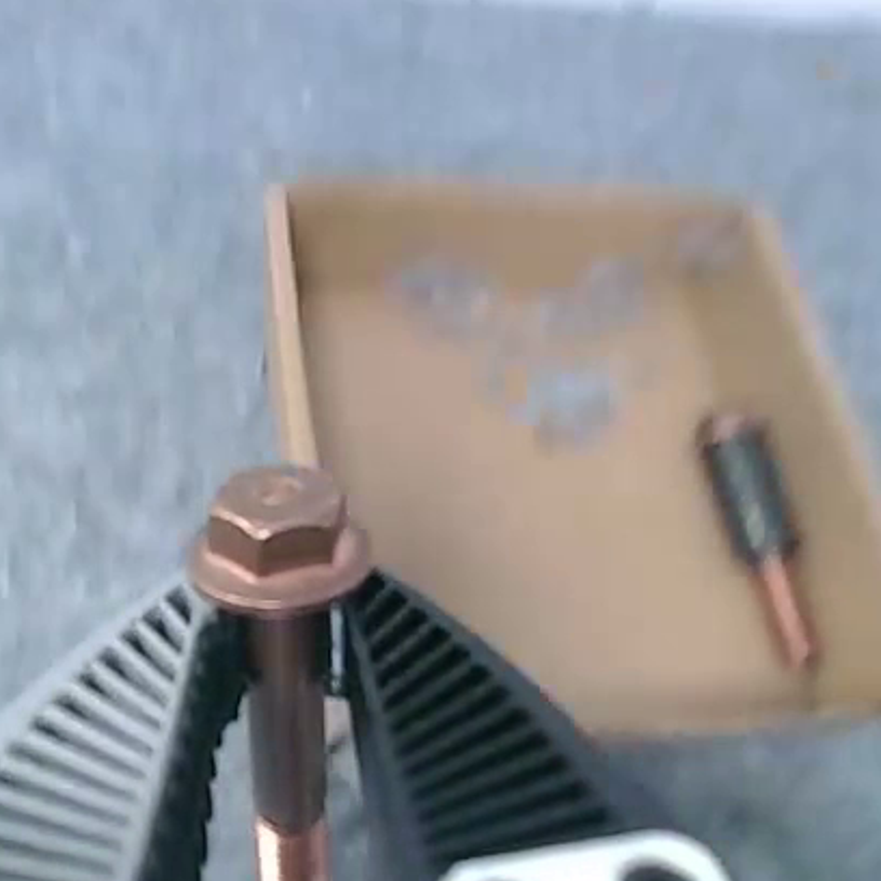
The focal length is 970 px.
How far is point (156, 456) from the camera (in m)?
0.276
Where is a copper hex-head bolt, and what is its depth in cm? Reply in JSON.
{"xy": [277, 556], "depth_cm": 11.0}
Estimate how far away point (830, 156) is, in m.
0.369
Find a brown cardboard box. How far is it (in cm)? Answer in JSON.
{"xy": [551, 514], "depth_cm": 27.9}
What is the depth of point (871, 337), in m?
0.330
